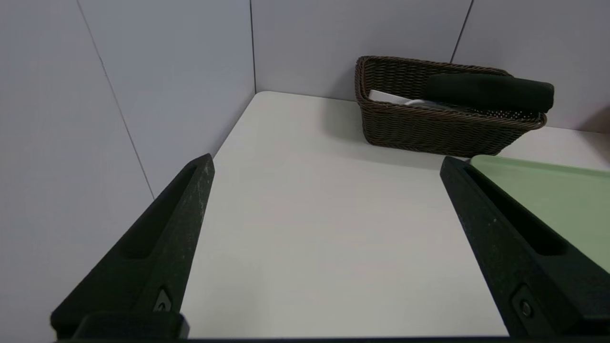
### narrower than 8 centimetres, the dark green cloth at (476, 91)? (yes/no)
yes

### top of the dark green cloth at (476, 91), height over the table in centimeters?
14.2

